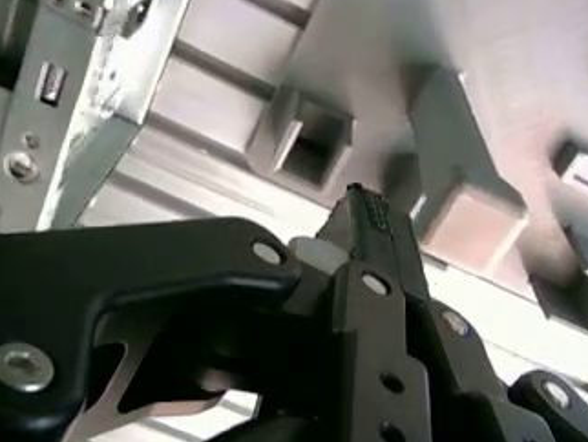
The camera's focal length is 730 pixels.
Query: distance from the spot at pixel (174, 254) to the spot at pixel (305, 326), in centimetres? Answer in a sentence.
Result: Measured point to point, the spot at pixel (174, 254) and the spot at pixel (305, 326) are 2.4 centimeters apart.
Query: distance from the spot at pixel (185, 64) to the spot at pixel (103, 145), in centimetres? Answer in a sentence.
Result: Measured point to point, the spot at pixel (185, 64) and the spot at pixel (103, 145) are 6.2 centimeters apart.
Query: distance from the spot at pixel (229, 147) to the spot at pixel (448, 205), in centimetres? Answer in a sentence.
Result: Measured point to point, the spot at pixel (229, 147) and the spot at pixel (448, 205) are 17.6 centimeters apart.
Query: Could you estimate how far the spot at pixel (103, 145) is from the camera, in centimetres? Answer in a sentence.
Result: The spot at pixel (103, 145) lies at roughly 33.3 centimeters from the camera.
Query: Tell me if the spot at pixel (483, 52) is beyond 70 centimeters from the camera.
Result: No
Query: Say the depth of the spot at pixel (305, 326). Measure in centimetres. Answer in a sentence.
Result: From the viewpoint of this photo, the spot at pixel (305, 326) is 11.3 centimeters away.
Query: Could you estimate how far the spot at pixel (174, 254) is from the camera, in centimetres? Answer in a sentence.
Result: From the viewpoint of this photo, the spot at pixel (174, 254) is 10.5 centimeters away.
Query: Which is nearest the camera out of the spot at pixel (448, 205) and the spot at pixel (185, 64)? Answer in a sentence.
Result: Out of the spot at pixel (448, 205) and the spot at pixel (185, 64), closest to the camera is the spot at pixel (448, 205).
